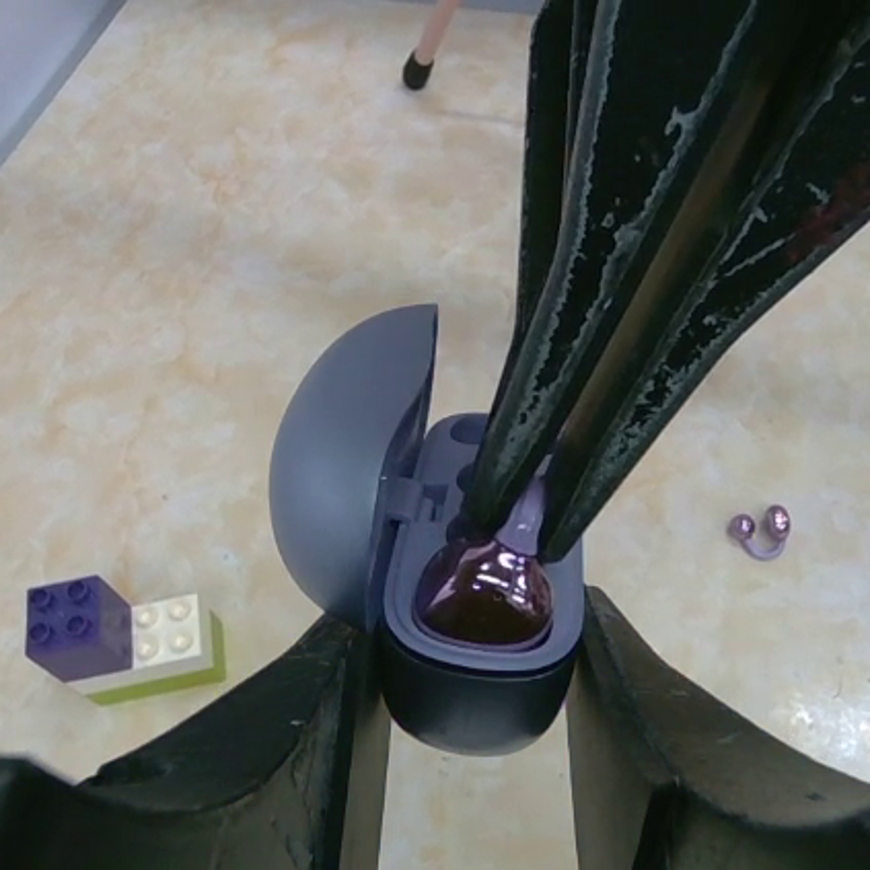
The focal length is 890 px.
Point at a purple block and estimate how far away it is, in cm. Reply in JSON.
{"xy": [77, 611], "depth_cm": 37.7}
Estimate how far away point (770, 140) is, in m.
0.084
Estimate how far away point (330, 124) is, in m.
0.644
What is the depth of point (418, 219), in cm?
59.0
